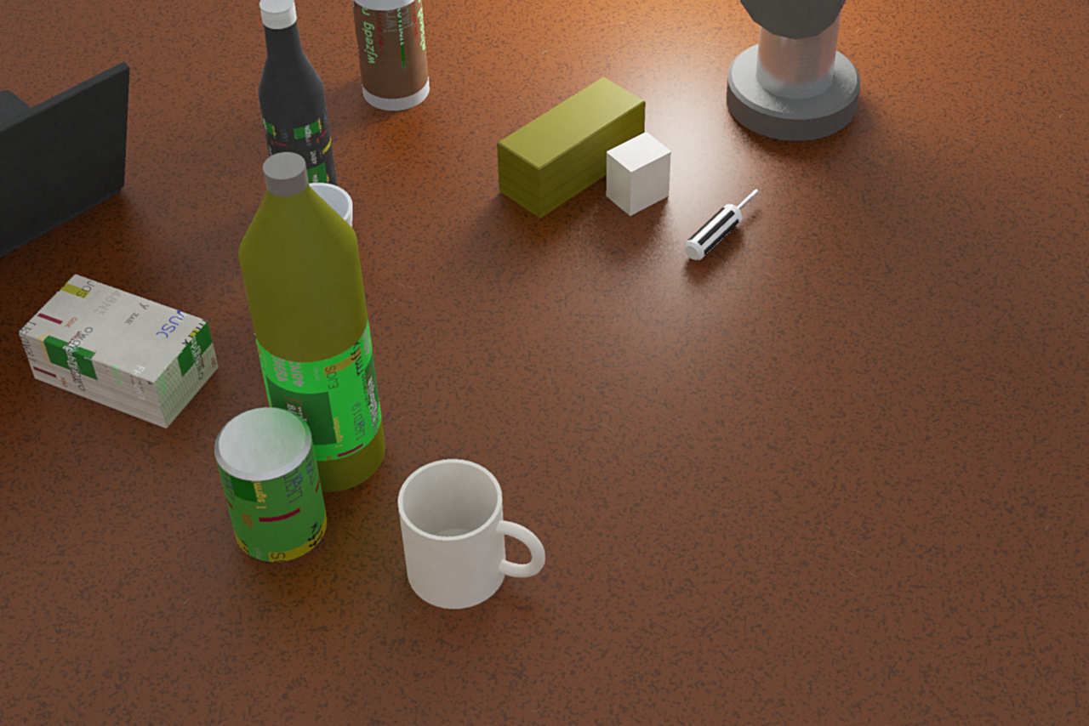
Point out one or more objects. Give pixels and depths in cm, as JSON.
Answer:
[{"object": "mug", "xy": [457, 512], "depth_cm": 131.2}, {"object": "block", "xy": [567, 146], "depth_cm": 156.7}]

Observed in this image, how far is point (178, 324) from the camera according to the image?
1416 mm

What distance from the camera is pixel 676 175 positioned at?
64.24 inches

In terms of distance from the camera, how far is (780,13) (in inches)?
61.86

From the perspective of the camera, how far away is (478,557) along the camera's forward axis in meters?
1.24

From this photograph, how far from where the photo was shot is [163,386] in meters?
1.39

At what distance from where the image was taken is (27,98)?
1.74 meters

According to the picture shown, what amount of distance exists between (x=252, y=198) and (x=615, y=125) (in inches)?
14.29

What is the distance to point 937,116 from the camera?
168.8cm

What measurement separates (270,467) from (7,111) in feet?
2.21

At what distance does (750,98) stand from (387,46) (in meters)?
0.37

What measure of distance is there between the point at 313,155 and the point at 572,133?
24.7cm

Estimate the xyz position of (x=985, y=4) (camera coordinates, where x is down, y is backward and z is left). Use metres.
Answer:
(-0.396, -1.823, -0.488)

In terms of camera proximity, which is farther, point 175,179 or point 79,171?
point 175,179

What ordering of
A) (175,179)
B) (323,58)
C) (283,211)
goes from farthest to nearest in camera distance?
(323,58)
(175,179)
(283,211)

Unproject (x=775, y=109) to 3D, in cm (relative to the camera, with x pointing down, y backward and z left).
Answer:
(-25.3, -164.5, -23.0)

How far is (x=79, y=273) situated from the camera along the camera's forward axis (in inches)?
61.02

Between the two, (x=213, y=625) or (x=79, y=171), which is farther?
(x=79, y=171)
